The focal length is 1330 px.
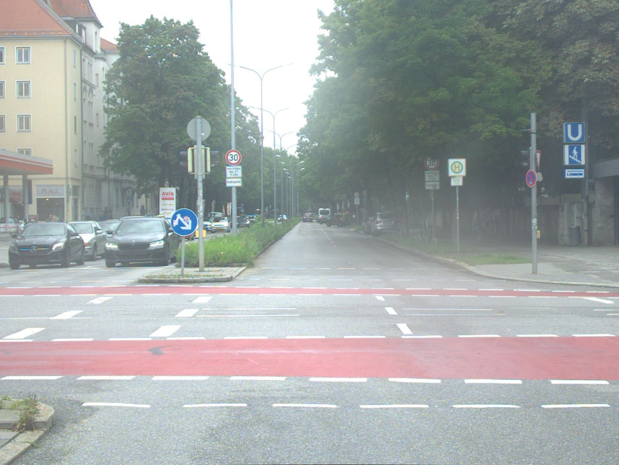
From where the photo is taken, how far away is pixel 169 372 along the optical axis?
500 inches

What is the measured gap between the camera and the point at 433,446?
877cm

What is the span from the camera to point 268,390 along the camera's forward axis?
37.2 ft

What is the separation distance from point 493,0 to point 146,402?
3912 cm

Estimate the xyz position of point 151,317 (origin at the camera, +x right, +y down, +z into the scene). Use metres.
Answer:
(-2.28, 1.23, 19.19)

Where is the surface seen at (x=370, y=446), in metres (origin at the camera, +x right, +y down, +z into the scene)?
(0.40, 1.40, 8.76)

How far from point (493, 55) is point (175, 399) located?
37370 mm

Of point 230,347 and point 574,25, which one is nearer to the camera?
point 230,347

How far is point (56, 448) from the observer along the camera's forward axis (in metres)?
8.58

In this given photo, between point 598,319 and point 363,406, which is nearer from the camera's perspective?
point 363,406

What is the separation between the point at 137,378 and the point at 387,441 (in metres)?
3.86

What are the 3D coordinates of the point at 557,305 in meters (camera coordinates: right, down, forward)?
(4.05, 1.19, 21.59)

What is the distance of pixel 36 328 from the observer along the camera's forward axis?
17.7 metres

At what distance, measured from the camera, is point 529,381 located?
1191 cm

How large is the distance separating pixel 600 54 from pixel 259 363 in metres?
35.2

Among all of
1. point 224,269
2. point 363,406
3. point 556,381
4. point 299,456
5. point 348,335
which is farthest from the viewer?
point 224,269

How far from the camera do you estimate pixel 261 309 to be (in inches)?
811

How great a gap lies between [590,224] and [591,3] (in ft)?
27.3

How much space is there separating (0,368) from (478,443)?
19.4 ft

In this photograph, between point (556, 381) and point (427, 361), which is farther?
point (427, 361)

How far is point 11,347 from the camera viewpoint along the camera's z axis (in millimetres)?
15354

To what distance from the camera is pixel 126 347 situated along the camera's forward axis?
15.2 meters

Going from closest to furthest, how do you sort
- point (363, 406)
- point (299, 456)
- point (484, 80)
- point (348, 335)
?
point (299, 456), point (363, 406), point (348, 335), point (484, 80)
